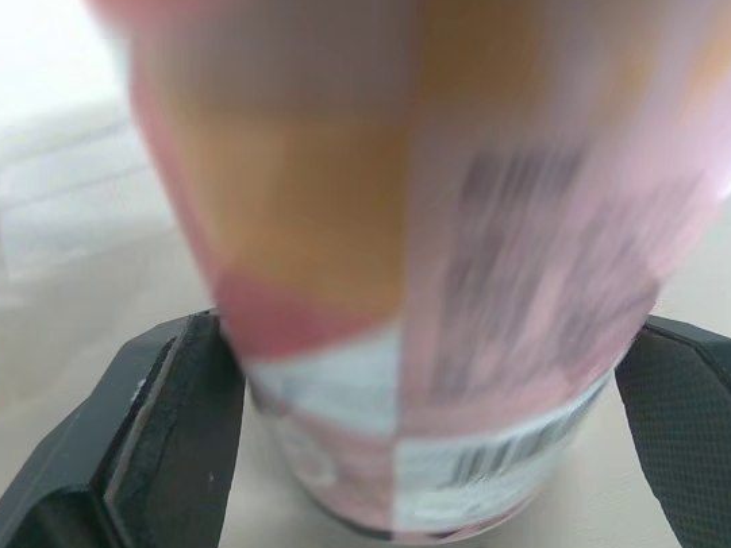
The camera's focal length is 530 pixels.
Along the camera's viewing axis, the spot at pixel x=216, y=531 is 7.2 cm out.
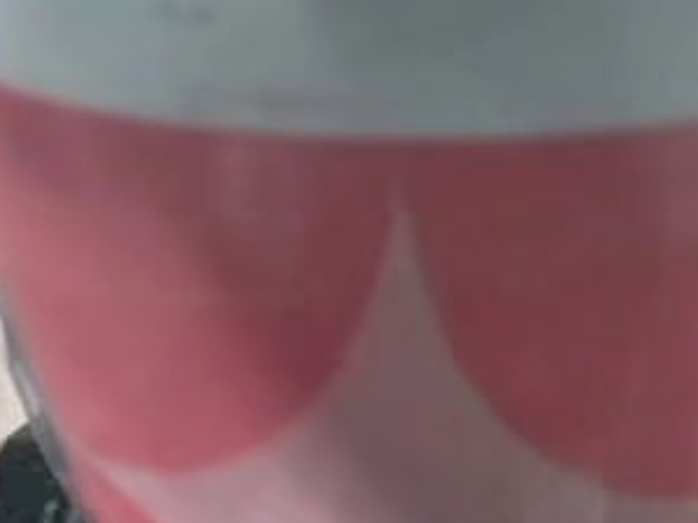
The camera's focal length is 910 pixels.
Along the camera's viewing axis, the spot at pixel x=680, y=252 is 4.4 cm out.
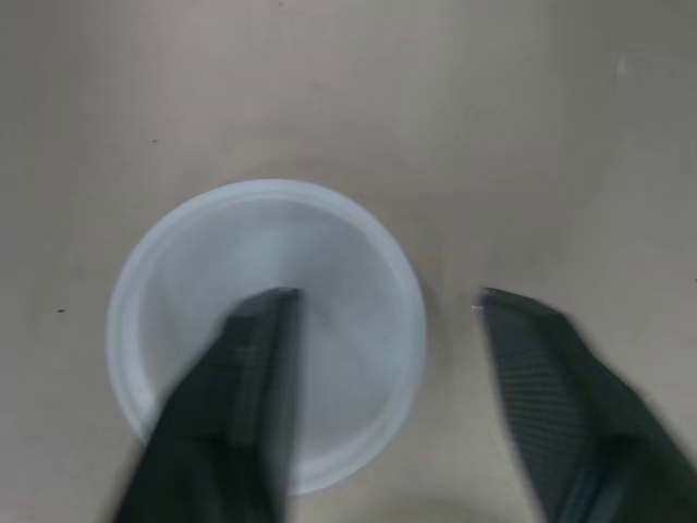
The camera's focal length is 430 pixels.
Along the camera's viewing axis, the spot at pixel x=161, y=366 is 9.2 cm out.
